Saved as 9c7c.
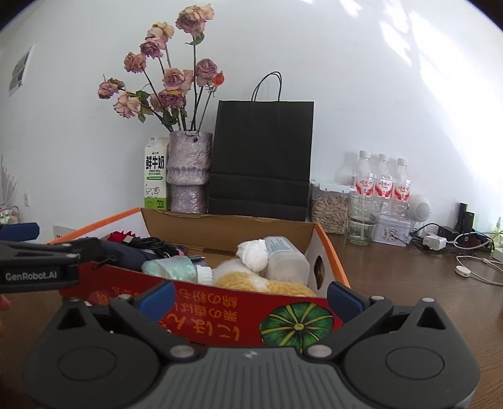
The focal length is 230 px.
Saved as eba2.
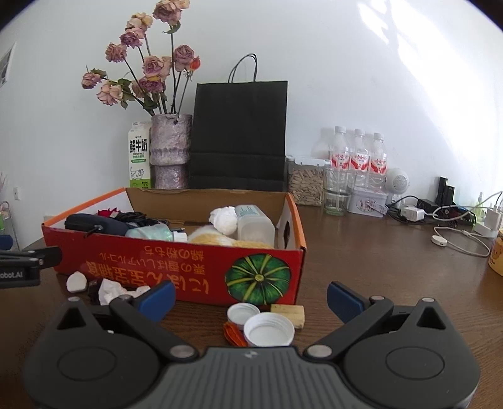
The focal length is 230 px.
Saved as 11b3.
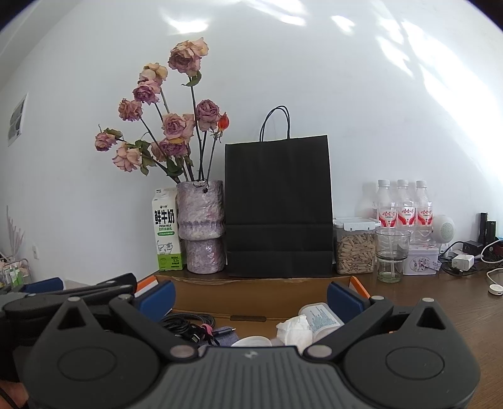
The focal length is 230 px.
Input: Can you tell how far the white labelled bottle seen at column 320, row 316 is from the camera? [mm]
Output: 229 mm
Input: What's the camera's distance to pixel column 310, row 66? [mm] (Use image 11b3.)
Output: 551 mm
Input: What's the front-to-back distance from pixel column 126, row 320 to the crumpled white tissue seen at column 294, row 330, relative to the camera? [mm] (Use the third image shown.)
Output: 143 mm
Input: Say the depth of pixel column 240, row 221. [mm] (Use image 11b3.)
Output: 553 mm
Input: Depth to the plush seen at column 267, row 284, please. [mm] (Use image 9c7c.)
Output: 205 mm
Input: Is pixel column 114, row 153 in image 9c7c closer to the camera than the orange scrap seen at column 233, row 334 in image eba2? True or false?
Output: false
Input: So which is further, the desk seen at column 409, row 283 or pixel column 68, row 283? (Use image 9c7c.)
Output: the desk seen at column 409, row 283
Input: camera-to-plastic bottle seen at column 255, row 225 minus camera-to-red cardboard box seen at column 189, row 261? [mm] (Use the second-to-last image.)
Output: 71 mm
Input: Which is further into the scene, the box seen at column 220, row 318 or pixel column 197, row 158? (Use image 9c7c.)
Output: pixel column 197, row 158
